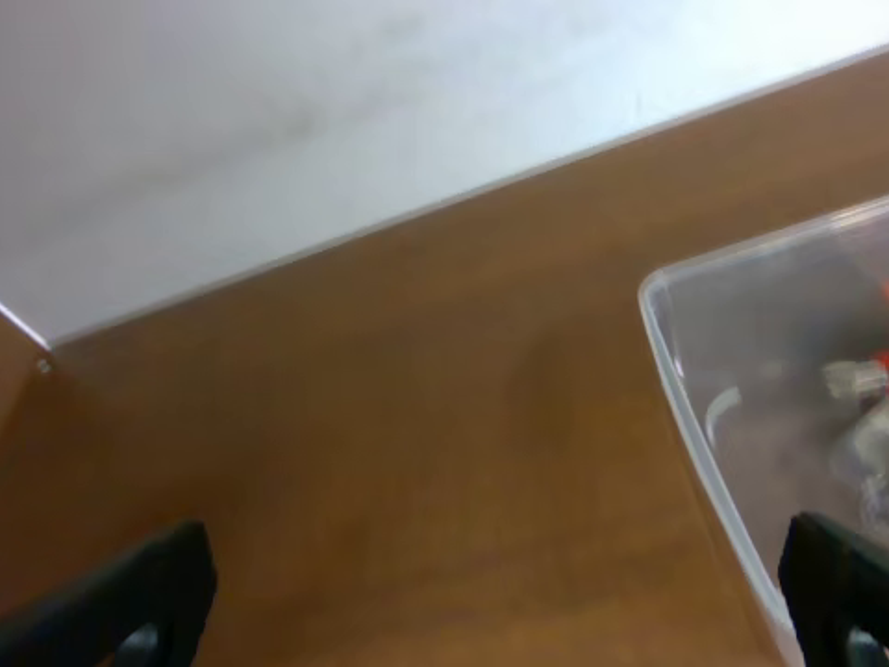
1. L/R offset to the container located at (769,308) from the tips?
5.9 inches to the right.
2. In this picture, how far from the camera is the container?
13.1 inches.
